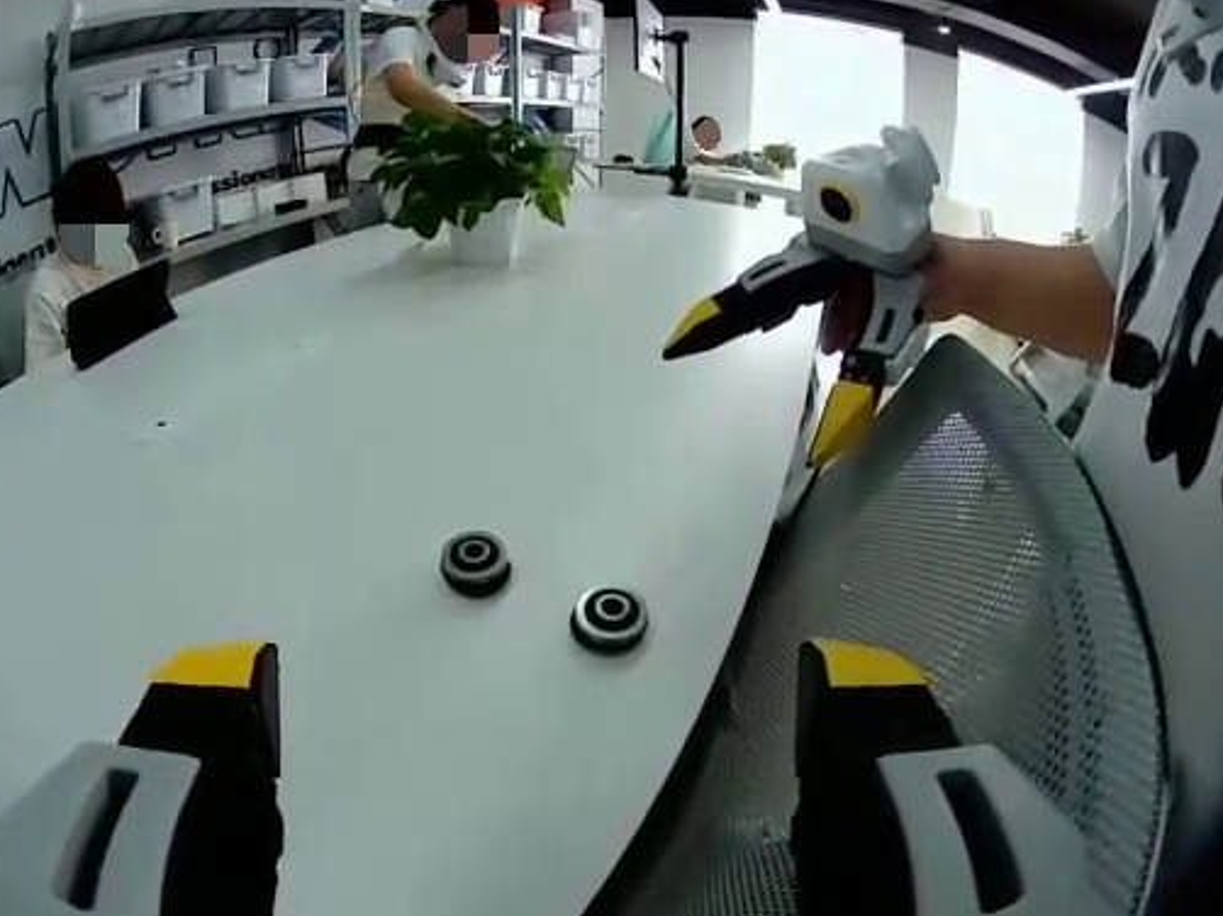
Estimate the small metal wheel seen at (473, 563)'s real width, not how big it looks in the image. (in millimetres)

42mm

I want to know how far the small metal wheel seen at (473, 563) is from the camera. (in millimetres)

Maybe 303mm.

